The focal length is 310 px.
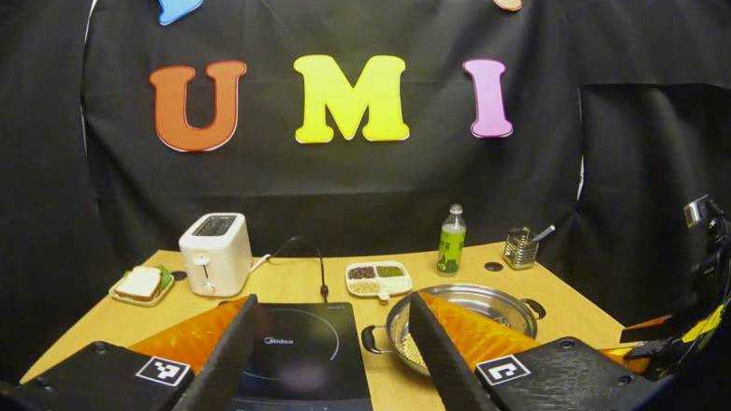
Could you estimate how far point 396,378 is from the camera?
0.39 meters

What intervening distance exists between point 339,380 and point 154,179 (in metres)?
0.81

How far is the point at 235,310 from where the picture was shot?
129mm

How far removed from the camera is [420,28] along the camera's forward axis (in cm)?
76.7

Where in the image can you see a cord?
[324,289]

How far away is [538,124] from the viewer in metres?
0.91

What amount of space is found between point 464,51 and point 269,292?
0.97m

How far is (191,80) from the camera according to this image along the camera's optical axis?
0.69m

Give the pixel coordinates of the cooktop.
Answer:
(301, 362)

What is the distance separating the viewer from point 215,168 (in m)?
0.78

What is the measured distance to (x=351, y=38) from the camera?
29.30 inches

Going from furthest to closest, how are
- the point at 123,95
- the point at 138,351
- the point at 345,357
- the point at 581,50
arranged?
the point at 581,50, the point at 123,95, the point at 345,357, the point at 138,351

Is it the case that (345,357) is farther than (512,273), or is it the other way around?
(512,273)

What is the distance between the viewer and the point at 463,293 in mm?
551

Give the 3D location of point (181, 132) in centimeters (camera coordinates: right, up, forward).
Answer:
(-53.6, 22.9, 72.8)

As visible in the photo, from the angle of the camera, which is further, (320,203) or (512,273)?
(320,203)

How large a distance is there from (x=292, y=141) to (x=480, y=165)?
598mm

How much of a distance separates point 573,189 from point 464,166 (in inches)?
20.87

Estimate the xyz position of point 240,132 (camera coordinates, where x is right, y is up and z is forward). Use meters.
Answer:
(-0.353, 0.228, 0.766)

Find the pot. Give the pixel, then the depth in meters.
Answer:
[484, 301], 0.531 meters
